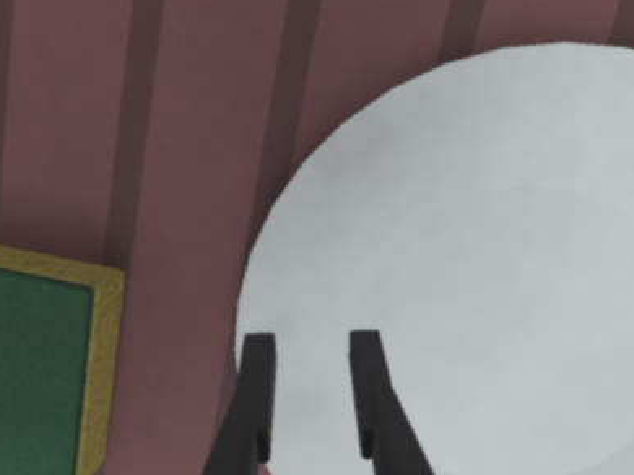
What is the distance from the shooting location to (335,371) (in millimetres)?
176

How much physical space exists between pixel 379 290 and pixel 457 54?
9.4 cm

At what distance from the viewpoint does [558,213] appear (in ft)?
0.535

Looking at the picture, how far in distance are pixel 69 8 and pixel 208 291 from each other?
0.403ft

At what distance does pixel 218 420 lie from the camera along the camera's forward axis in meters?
0.192

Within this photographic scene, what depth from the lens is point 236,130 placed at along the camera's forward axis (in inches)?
6.62

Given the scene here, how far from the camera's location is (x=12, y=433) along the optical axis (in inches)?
6.50

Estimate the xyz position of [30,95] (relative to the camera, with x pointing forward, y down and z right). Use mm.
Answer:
(170, -57, -115)

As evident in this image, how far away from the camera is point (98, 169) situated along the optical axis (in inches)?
6.85

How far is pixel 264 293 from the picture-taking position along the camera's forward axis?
0.532ft

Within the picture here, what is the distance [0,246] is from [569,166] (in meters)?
0.228

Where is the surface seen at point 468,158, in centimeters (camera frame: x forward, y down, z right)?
(15.6, -2.9, 5.5)

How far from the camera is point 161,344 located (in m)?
0.187
